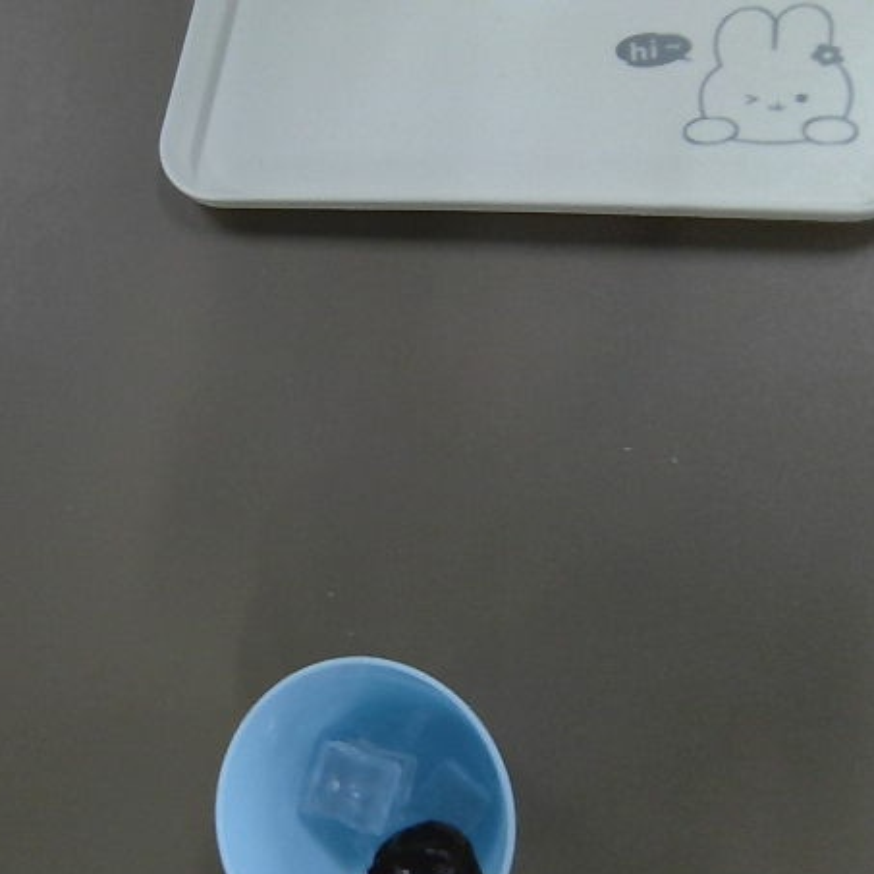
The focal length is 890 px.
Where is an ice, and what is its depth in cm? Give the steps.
Pixel: (359, 782)
Edges: (311, 771), (402, 800)
Size in the image = √((402 − 311)² + (800 − 771)²) = 96 px
Real size ≈ 3.1 cm
Distance = focal length × real size / size in the image = 890 × 3.1 / 96 = 28.7 cm
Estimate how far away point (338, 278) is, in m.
0.365
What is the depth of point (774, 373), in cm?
31.0
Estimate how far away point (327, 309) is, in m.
0.362
